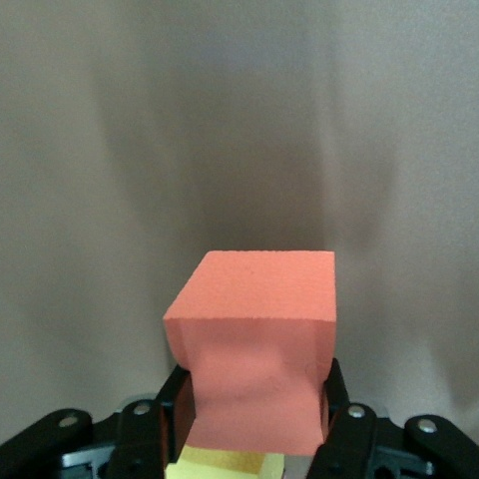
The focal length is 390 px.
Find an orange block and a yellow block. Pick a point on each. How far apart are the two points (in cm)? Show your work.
Orange block: pixel (250, 323), depth ≈ 12.6 cm
Yellow block: pixel (197, 463), depth ≈ 18.9 cm
Offset in the image plane ≈ 8.8 cm
Depth offset = 18.9 - 12.6 = 6.3 cm
Total distance = √(offset in the image plane² + depth offset²) = √(8.8² + 6.3²) = 10.8 cm
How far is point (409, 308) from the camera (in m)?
0.203
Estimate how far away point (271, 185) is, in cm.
19.6
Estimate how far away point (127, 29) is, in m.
0.185
